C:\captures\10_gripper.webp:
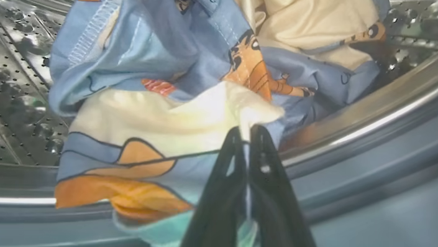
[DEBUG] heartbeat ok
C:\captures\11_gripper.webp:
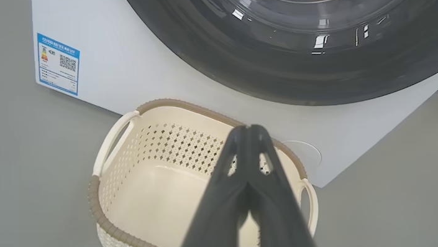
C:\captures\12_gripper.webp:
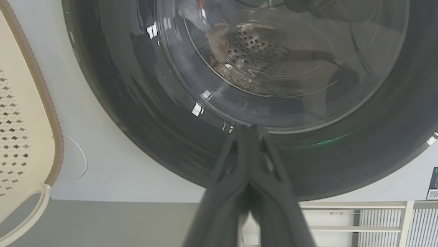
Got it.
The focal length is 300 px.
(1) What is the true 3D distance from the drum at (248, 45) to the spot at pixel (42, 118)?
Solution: ~12.3 in
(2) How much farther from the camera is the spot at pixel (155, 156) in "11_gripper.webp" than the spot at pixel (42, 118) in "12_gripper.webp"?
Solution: 4.6 in
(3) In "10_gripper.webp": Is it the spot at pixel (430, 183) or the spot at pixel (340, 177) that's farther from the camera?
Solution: The spot at pixel (340, 177)
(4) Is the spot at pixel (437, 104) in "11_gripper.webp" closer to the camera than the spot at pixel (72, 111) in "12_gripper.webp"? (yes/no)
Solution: No
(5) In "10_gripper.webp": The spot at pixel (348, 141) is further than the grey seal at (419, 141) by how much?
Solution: ~0.9 in
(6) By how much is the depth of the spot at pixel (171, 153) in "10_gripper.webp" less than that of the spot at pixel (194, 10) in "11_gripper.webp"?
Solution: 9.6 in
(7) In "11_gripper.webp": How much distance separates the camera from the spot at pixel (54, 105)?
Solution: ~23.4 in
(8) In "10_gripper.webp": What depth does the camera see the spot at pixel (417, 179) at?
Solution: ~4.9 in
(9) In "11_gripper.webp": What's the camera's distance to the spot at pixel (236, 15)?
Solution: ~15.3 in
